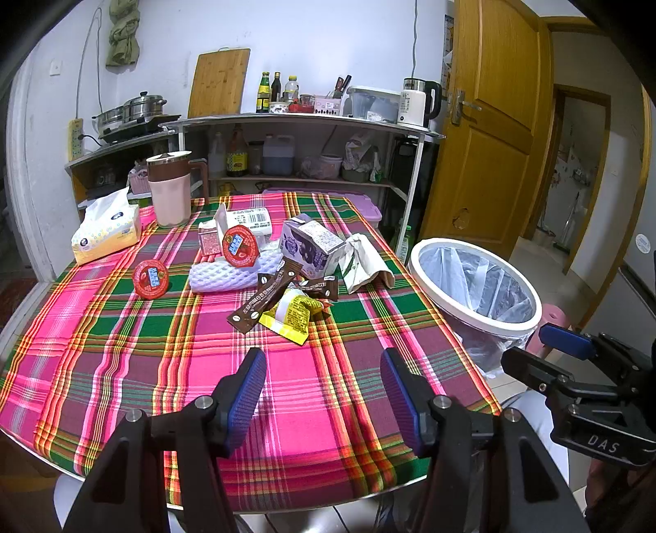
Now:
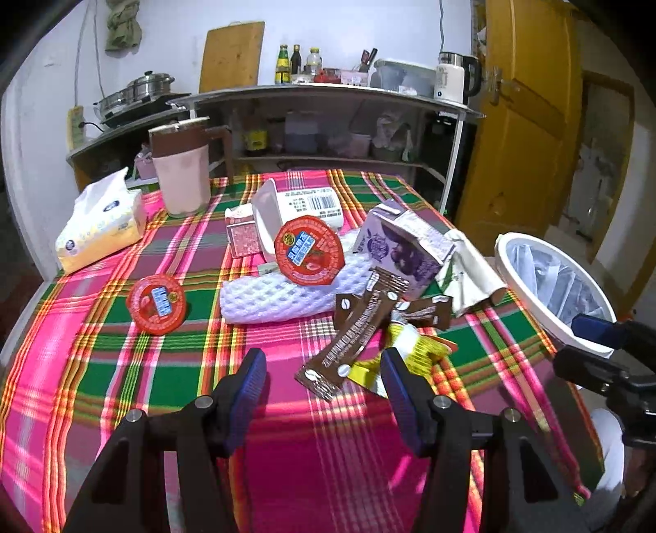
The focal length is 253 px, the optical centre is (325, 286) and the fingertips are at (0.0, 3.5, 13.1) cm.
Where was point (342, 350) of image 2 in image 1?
[255, 303]
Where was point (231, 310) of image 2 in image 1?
[195, 282]
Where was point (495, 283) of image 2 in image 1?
[377, 269]
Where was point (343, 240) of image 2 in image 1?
[273, 242]
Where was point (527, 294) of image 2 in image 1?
[426, 282]
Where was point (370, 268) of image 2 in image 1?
[280, 258]
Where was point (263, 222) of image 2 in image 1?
[221, 231]
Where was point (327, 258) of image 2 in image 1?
[249, 249]
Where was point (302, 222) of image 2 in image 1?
[236, 228]
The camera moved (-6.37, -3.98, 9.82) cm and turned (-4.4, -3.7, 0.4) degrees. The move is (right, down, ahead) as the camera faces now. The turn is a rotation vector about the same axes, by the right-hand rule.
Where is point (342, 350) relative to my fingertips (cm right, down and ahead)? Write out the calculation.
Same point in image 1: (255, 303)
Lens distortion: small
Without the rotation = (255, 303) rotated by (4.4, 3.7, -0.4) degrees = (272, 284)
Shift in x = 272 − 342 = -70 px
Pixels from centre = 272 − 325 = -53 px
Depth = (focal length × move right − pixels from centre × move ahead) ÷ shift = (253 × (-6.37) − (-53) × 9.82) ÷ (-70) = (-1611.61 − (-520.46)) ÷ (-70) = -1091.15 ÷ (-70) = 15.6 cm
Right of the camera = (x − centre x) × depth ÷ focal length = (342 − 325) × 15.6 ÷ 253 = 1.0 cm
Down from the camera = (y − centre y) × depth ÷ focal length = (350 − 286) × 15.6 ÷ 253 = 3.9 cm
From the fingertips = (right, down, depth) − fingertips = (1.0, 3.9, 15.6) − (0.0, 3.5, 13.1) = (1.0, 0.4, 2.5) cm
If I closed now, would that point be between the fingertips? no
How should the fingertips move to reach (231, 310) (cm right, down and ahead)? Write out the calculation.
Same point in image 1: (195, 282)
Lens distortion: small
Without the rotation = (195, 282) rotated by (4.4, 3.7, -0.4) degrees = (214, 264)
Shift in y = 264 − 310 = -46 px
Pixels from centre = 264 − 286 = -22 px
Depth = (focal length × move down − pixels from centre × move ahead) ÷ shift = (253 × (-3.98) − (-22) × 9.82) ÷ (-46) = (-1006.94 − (-216.04)) ÷ (-46) = -790.9 ÷ (-46) = 17.2 cm
Right of the camera ≈ -6.8 cm
Down from the camera ≈ 1.7 cm
From the fingertips = (right, down, depth) − fingertips = (-6.8, 1.7, 17.2) − (0.0, 3.5, 13.1) = (-6.8, -1.8, 4.1) cm
If I closed now, would that point be between the fingertips? no
